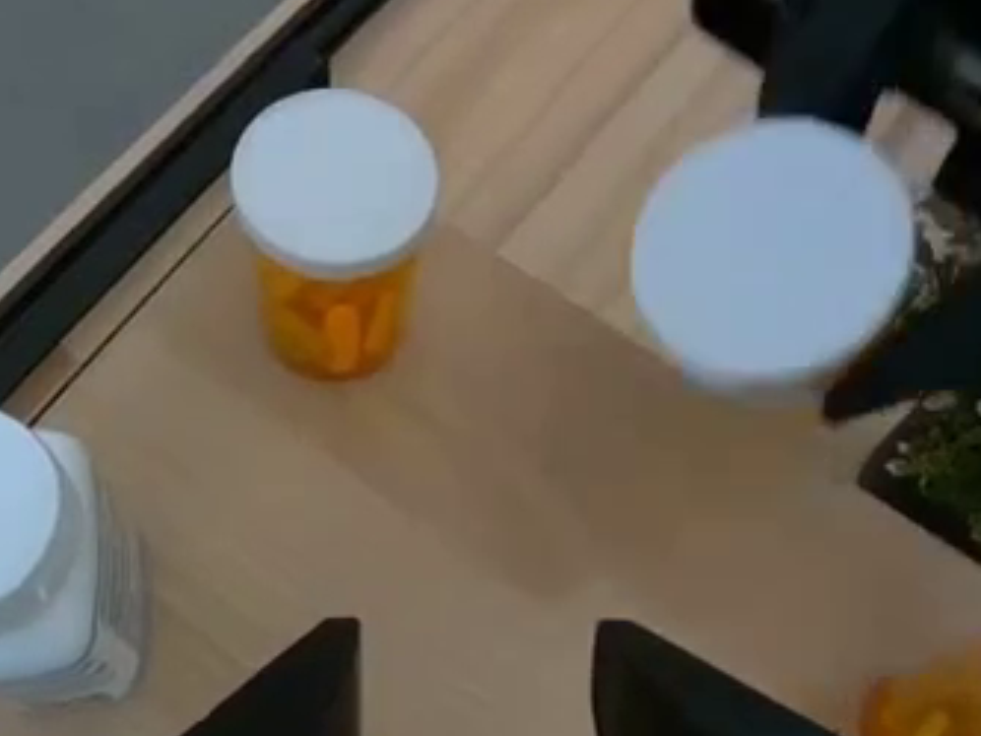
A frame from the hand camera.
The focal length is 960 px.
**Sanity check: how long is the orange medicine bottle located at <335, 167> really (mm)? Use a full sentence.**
The object referred to as the orange medicine bottle located at <335, 167> is roughly 72 mm long.

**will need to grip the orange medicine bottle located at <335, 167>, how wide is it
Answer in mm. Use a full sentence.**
In reality, the orange medicine bottle located at <335, 167> is 38 mm wide.

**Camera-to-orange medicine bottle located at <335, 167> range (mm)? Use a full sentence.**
The orange medicine bottle located at <335, 167> appears at a camera distance of 208 mm.

